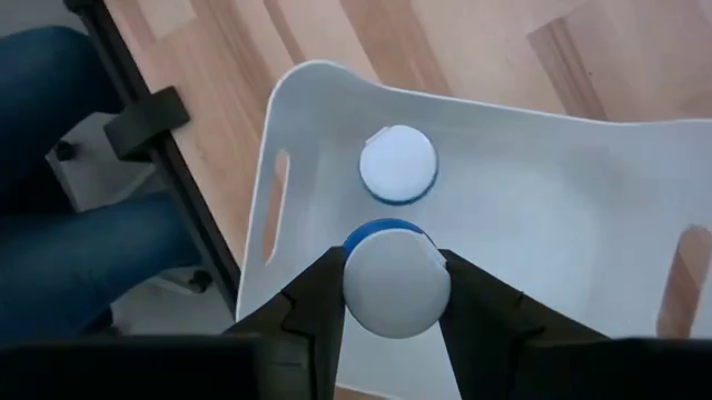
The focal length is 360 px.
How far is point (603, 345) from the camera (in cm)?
4.1
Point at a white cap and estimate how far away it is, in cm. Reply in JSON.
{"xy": [398, 156], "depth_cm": 12.7}
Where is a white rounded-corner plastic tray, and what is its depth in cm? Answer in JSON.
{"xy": [564, 200], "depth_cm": 21.9}
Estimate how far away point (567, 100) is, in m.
0.217
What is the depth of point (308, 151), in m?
0.218
